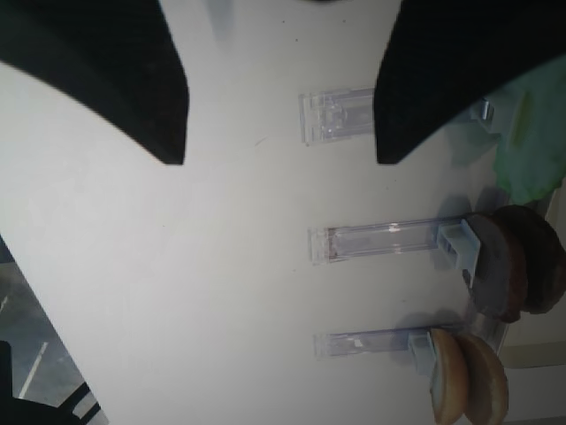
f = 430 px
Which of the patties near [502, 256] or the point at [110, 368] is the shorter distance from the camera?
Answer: The patties near [502, 256]
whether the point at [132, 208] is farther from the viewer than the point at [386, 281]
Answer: No
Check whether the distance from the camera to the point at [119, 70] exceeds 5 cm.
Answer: Yes
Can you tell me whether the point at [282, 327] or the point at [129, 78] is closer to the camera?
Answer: The point at [129, 78]
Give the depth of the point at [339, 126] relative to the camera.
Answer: 33.6 cm
